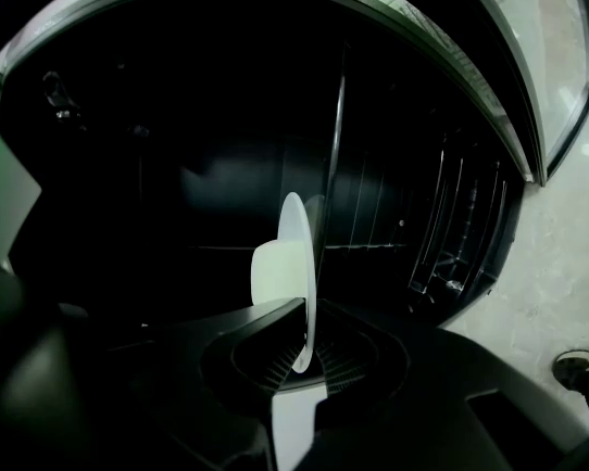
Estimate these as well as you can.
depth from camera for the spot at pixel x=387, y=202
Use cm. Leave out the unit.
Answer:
40.7
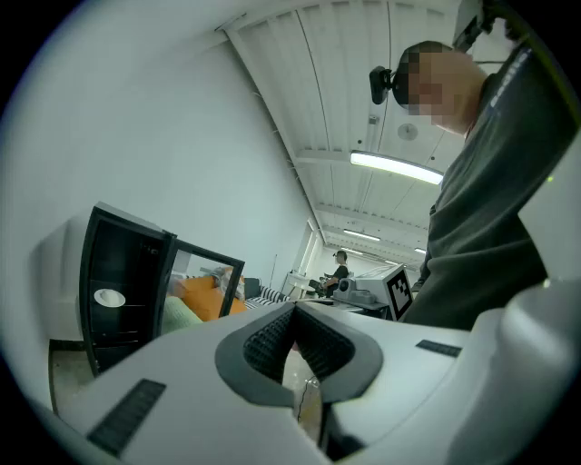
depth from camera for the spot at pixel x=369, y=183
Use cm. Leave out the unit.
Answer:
245.2
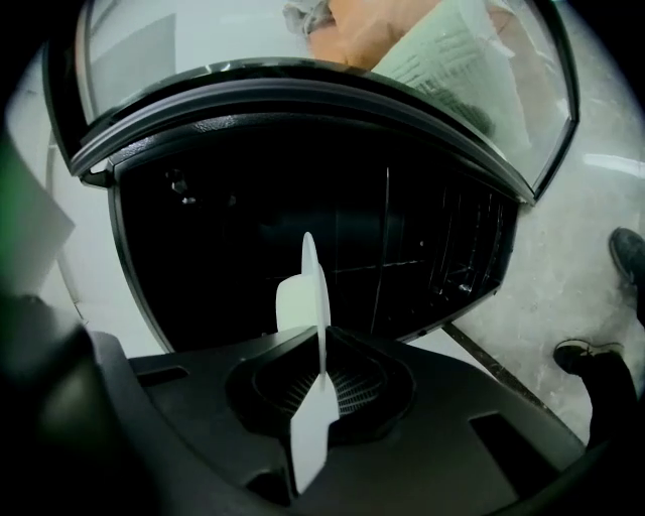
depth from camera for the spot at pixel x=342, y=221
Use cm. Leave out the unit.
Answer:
45.2
